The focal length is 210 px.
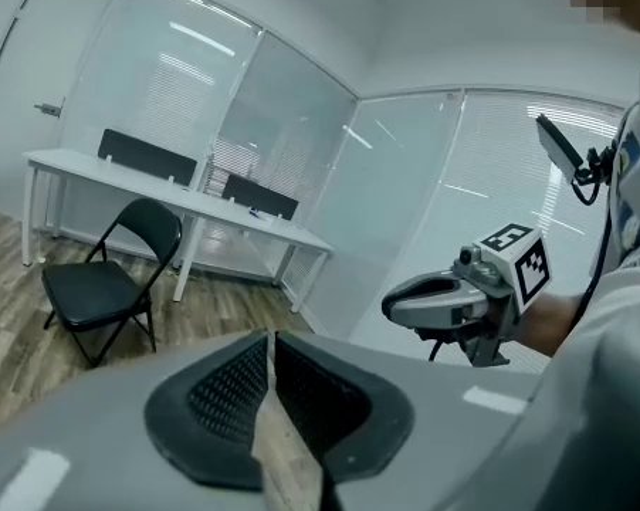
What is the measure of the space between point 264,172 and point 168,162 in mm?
879

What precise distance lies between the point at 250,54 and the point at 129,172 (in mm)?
1437

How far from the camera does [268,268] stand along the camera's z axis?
2446 millimetres

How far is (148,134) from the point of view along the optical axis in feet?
3.731

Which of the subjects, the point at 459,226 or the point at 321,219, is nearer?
the point at 459,226

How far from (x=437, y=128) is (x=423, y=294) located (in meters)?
1.791

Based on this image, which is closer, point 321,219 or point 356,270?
point 356,270

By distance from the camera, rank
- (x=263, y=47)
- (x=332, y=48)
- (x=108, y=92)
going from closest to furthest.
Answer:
(x=108, y=92)
(x=263, y=47)
(x=332, y=48)

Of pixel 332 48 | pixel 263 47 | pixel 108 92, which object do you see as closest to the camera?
pixel 108 92

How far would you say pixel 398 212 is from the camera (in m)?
1.657

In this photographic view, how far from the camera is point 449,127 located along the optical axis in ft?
4.604

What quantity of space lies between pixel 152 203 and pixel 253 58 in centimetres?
159.2

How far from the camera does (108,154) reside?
0.989 m

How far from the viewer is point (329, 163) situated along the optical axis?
2.241 metres

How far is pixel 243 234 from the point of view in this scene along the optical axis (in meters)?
2.064

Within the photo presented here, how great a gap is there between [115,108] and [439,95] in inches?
102.87

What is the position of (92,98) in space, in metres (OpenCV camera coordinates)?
(-1.619, -1.148, 0.739)

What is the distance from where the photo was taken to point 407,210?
5.249 ft

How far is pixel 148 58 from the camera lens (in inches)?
33.77

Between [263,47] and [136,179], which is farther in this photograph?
[263,47]

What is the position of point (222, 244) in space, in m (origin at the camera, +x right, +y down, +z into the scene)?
(-0.966, -0.093, 1.968)

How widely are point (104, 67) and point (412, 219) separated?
2.636 m

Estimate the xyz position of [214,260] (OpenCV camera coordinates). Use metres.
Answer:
(-1.051, 0.070, 1.988)
